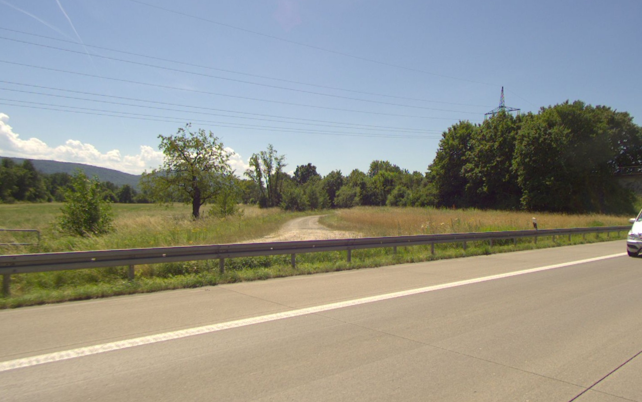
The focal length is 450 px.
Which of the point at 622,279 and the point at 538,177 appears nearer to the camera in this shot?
the point at 622,279

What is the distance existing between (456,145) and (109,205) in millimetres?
69158

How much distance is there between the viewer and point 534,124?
61916 millimetres

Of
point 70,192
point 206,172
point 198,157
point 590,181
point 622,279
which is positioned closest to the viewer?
point 622,279

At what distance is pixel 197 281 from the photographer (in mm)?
8891

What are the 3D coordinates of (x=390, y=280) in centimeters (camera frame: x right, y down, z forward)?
(147, 164, 955)

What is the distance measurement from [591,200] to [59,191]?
62557 mm

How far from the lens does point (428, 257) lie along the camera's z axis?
45.9 ft

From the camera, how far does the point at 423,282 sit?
364 inches

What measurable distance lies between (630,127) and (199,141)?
63458mm

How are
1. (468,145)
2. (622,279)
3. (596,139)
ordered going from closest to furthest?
(622,279)
(596,139)
(468,145)

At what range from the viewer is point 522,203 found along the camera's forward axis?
66.2 metres

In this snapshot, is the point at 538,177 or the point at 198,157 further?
the point at 538,177

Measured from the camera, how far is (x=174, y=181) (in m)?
44.1

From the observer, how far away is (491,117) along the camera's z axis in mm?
73806

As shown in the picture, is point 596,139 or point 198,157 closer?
point 198,157

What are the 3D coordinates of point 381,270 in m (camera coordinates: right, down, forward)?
(1.46, 1.65, 10.94)

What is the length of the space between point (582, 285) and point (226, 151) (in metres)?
39.8

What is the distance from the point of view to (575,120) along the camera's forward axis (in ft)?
192

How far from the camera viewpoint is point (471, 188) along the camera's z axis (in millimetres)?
74750

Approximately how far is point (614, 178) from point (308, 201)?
45810 mm

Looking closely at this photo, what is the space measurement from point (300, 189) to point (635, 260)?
2593 inches

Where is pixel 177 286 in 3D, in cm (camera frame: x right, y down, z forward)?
(-277, 159, 862)
